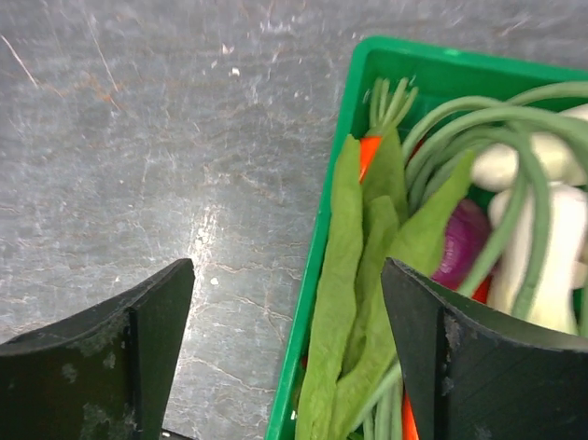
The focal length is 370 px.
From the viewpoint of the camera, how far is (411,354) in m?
0.117

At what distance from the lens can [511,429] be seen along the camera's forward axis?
0.069 m

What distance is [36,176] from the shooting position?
1.208 feet

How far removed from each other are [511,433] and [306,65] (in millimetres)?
336

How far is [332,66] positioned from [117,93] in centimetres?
21.6

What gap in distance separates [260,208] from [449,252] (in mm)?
170

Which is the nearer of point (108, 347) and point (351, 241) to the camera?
point (108, 347)

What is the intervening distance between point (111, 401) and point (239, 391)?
283 millimetres

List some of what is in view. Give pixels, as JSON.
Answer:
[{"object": "green crate", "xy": [316, 278]}]

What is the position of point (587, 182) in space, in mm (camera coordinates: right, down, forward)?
(201, -26, 249)

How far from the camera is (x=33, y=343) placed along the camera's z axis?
0.070 m

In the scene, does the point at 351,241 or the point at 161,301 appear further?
the point at 351,241

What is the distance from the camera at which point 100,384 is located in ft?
0.255

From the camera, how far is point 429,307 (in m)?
0.101

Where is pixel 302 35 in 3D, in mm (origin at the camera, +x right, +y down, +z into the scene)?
(9, -176, 348)

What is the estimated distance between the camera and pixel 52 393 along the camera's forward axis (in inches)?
2.46

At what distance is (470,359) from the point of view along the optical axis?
0.079 meters

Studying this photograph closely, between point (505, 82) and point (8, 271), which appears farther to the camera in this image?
point (8, 271)
